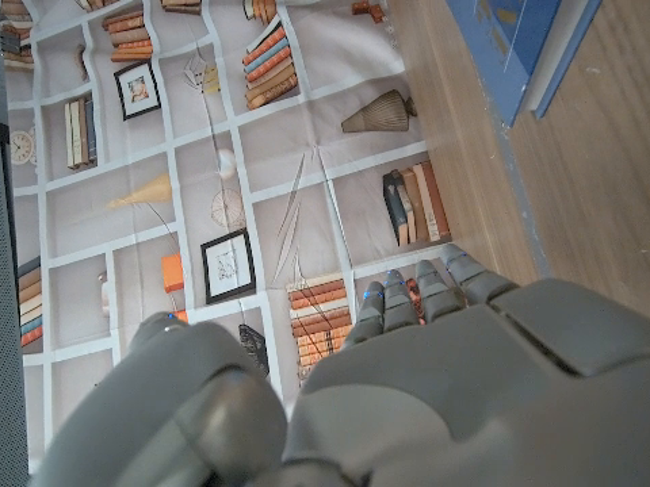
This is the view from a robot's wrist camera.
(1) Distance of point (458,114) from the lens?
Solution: 12.9 inches.
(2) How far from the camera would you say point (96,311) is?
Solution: 24.6 inches.
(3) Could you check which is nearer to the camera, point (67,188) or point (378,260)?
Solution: Point (378,260).
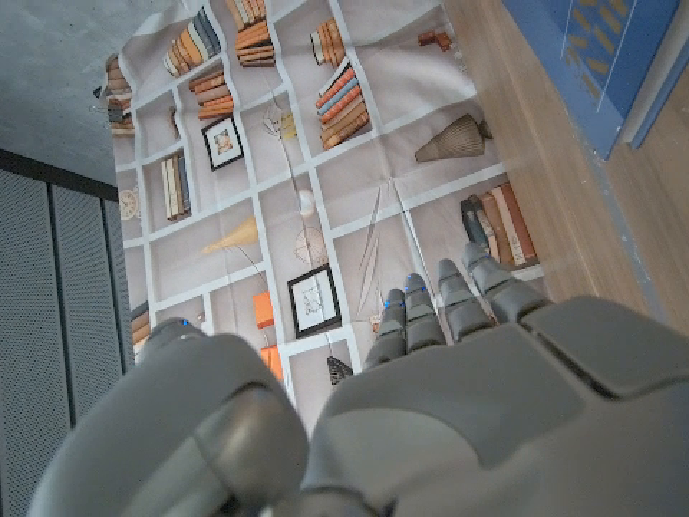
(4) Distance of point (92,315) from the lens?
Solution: 55.6 inches.
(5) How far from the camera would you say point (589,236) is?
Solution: 11.6 inches.
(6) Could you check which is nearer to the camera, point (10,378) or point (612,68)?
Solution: Point (612,68).
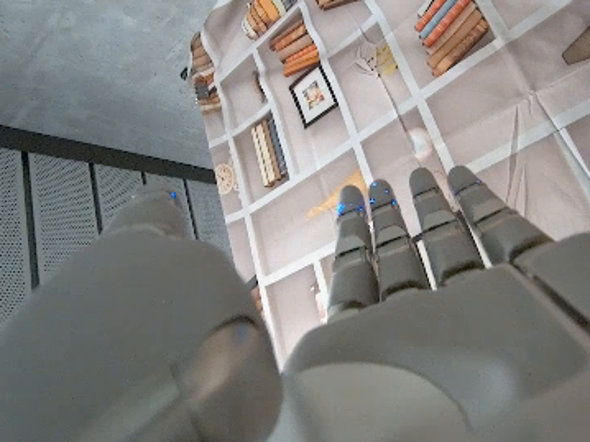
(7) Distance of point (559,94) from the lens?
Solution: 18.0 inches.
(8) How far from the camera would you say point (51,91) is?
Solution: 50.2 inches.
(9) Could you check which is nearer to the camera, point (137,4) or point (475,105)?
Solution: Point (475,105).
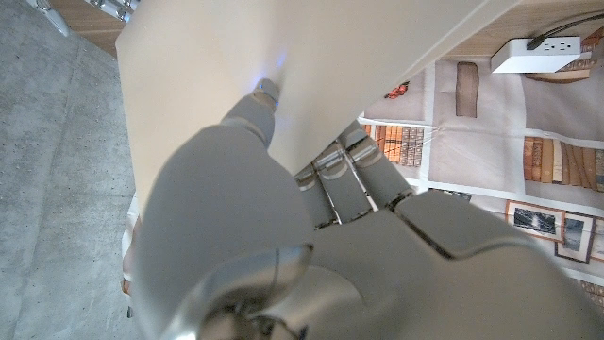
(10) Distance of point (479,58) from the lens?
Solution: 23.5 inches.
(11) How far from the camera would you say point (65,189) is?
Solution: 28.9 inches.
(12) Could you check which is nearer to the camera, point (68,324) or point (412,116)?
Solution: Point (412,116).
